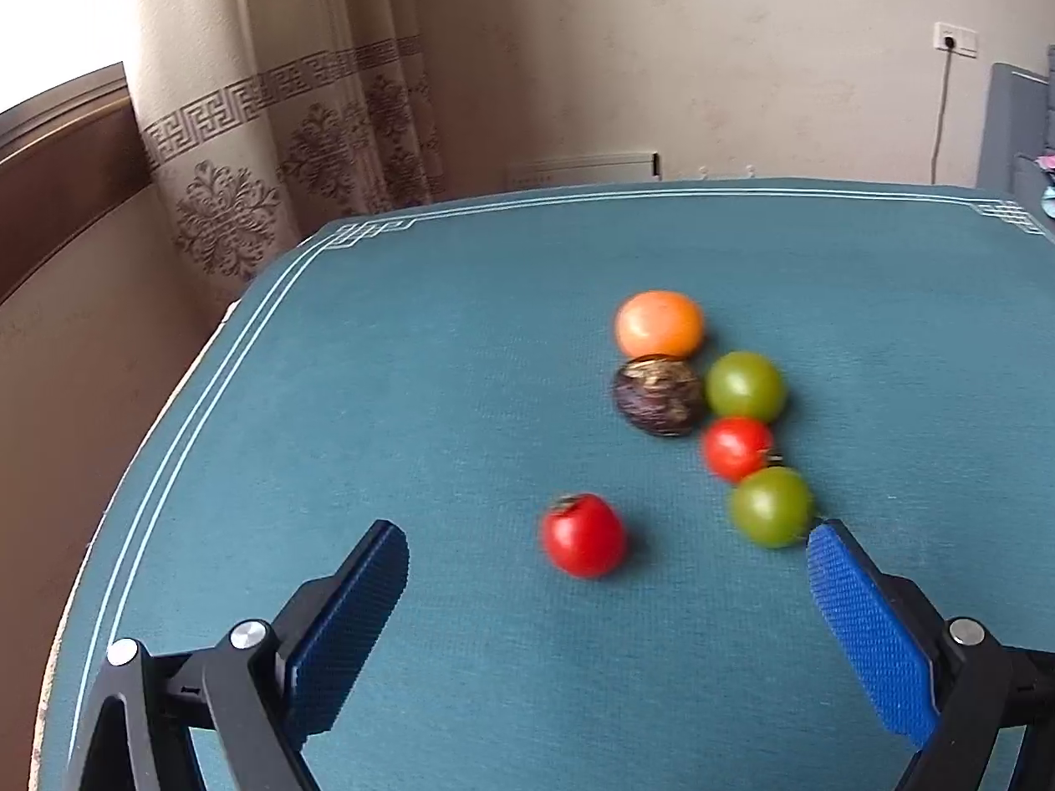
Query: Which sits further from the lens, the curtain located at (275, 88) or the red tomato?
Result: The curtain.
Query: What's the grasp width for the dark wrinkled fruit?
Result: 40 millimeters.
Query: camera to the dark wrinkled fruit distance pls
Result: 216 millimeters.
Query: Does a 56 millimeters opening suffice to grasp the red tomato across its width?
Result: Yes.
